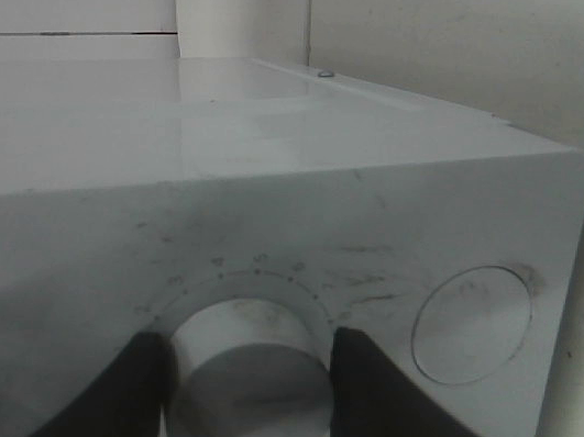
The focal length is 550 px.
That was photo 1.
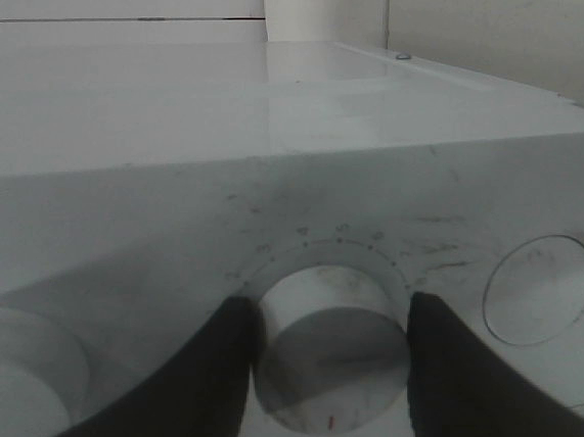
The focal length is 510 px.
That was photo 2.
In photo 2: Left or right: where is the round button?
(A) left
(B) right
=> B
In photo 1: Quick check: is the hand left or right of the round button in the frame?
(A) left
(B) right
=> A
